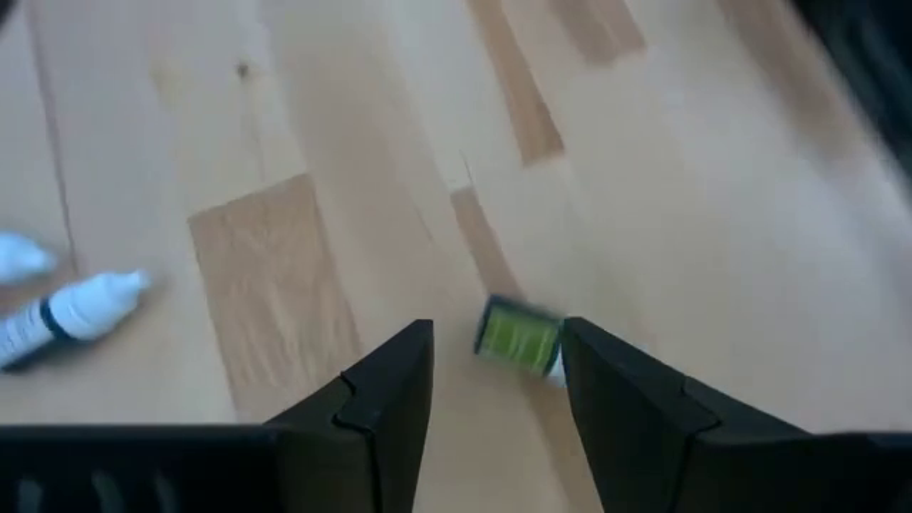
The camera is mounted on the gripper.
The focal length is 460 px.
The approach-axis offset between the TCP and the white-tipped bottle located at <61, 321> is 3 centimetres.
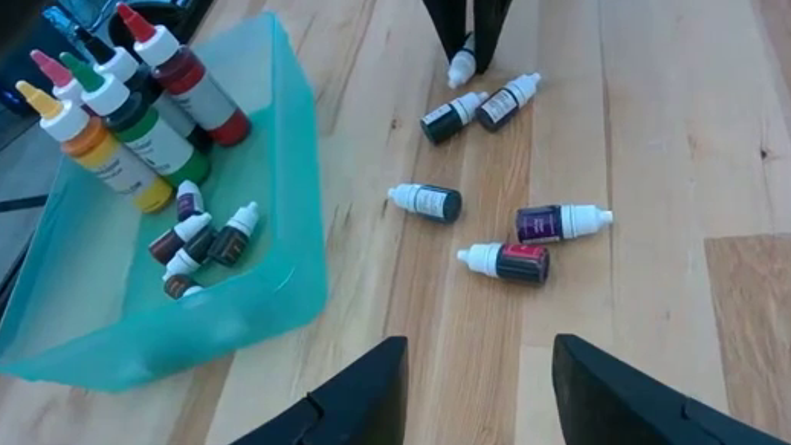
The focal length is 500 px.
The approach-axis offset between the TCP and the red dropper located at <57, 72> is 28 centimetres.
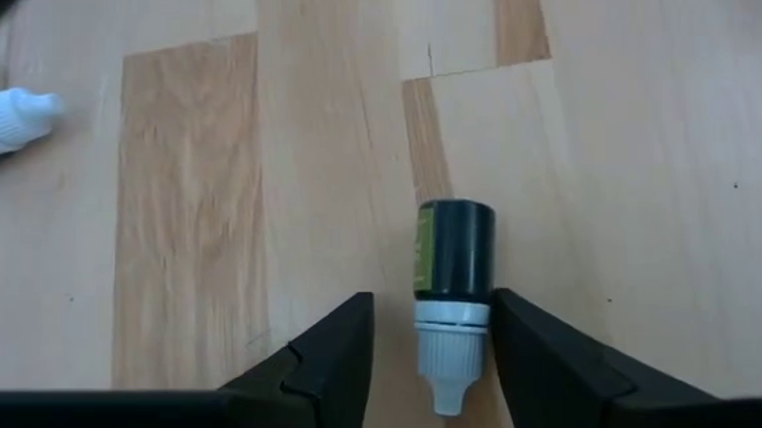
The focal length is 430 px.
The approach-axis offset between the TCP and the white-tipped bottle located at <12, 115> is 3 centimetres.
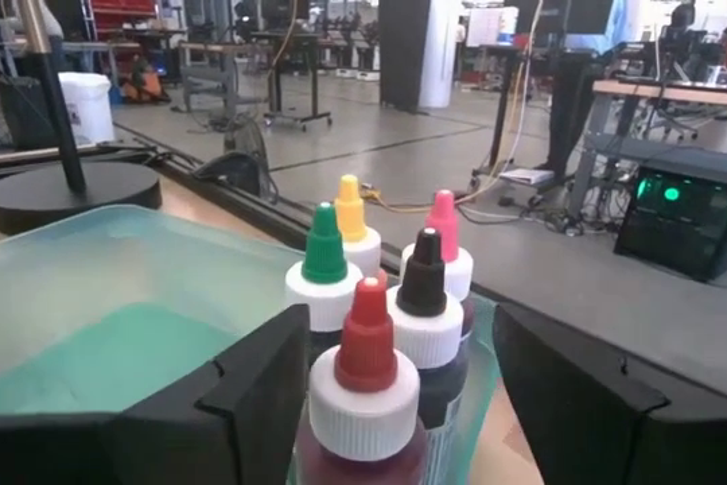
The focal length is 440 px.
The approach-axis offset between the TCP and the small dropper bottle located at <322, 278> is 4 centimetres.
